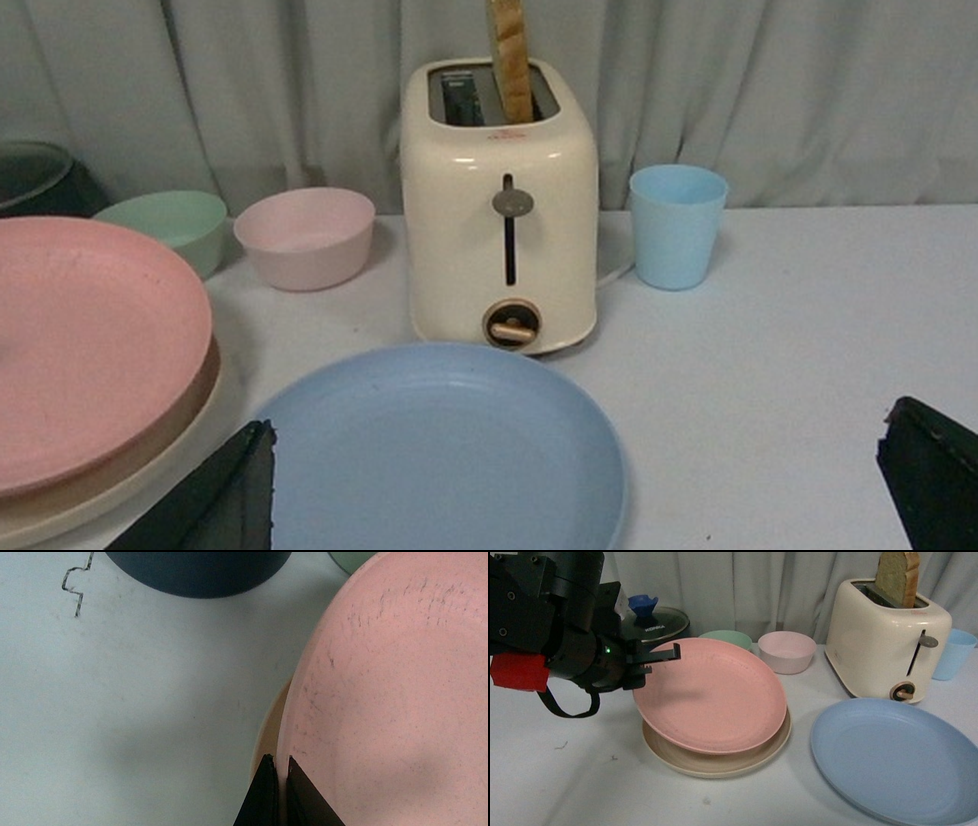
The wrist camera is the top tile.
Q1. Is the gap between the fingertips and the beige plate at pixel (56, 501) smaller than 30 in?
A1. yes

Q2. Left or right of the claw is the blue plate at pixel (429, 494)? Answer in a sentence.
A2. Relative to the gripper, the blue plate at pixel (429, 494) is on the left.

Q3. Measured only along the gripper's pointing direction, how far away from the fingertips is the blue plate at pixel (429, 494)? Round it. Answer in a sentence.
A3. Depth-wise, along the approach, the blue plate at pixel (429, 494) lies in front of the fingers by 22 cm.

